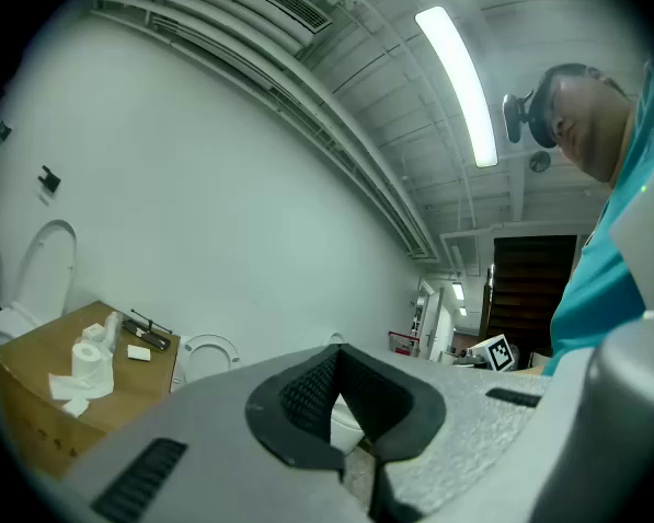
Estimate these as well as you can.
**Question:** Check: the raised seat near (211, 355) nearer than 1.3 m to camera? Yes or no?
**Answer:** yes

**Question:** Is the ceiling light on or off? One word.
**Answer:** On

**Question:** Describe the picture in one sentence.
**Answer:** A wide-angle view past a gripper's dark jaws shows a room with toilets along a white wall, a brown table holding a white paper roll and small items, and a person in a blue top and dark cap on the right.

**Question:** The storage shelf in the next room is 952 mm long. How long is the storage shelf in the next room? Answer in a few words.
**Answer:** 952 mm

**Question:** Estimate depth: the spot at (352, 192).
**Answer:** 1.80 m

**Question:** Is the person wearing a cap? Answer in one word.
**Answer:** Yes

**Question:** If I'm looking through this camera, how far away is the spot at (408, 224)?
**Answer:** 1.98 m

